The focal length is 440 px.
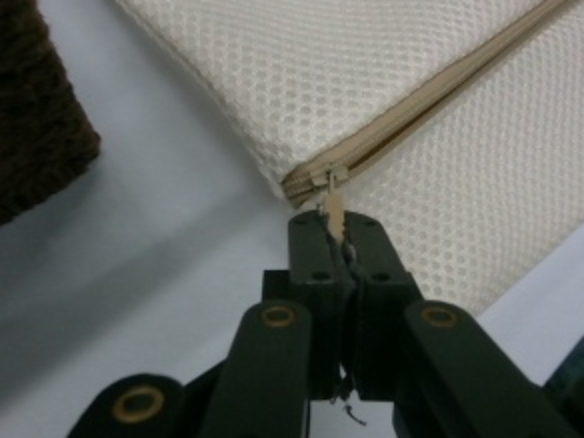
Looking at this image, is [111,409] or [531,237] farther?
[531,237]

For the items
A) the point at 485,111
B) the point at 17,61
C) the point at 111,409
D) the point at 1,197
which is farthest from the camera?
the point at 485,111

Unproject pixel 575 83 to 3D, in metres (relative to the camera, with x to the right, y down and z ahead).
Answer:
(0.116, -0.056, 0.175)

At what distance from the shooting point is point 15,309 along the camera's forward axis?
4.61 inches

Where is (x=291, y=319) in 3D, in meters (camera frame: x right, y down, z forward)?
(0.000, 0.016, 0.070)

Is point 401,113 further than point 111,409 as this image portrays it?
Yes

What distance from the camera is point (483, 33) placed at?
16.2cm

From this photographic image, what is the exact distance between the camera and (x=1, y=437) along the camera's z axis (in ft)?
0.350

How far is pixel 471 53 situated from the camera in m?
0.160

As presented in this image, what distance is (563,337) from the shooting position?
0.482 feet

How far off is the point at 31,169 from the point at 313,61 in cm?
8.6

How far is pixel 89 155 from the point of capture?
126 millimetres

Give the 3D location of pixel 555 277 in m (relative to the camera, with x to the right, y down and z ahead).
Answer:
(0.095, 0.021, 0.154)

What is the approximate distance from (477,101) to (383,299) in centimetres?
11.5

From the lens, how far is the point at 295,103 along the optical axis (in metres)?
0.121

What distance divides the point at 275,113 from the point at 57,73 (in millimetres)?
52

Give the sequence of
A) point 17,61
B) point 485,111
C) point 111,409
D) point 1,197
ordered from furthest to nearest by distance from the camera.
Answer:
point 485,111 → point 1,197 → point 17,61 → point 111,409

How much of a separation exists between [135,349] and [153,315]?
1.0cm

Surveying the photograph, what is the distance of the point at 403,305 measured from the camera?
3.03 inches

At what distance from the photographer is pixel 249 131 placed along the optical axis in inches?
4.63

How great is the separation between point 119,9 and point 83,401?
0.131 meters

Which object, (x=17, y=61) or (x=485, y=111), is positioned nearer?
(x=17, y=61)

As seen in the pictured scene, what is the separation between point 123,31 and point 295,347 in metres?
0.138
